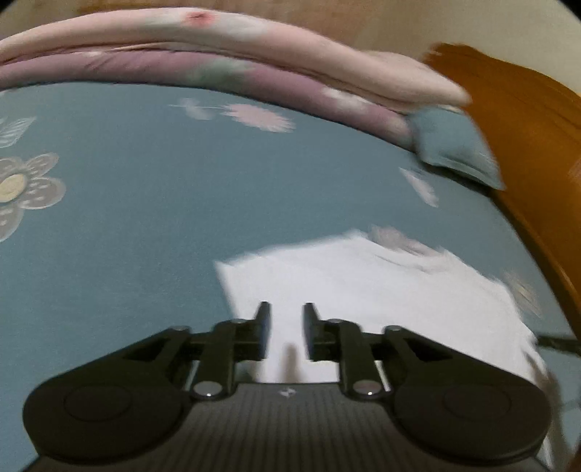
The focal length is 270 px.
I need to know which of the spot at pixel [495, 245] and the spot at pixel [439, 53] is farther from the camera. the spot at pixel [439, 53]
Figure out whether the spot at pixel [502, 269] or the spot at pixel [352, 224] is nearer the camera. the spot at pixel [352, 224]
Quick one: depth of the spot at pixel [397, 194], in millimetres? about 493 mm
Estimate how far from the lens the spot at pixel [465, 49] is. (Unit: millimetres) about 931 mm
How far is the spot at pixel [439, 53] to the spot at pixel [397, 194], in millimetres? about 1337 mm
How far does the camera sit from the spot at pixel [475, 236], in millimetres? about 519 mm
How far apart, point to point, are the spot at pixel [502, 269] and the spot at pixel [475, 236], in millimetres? about 104 mm
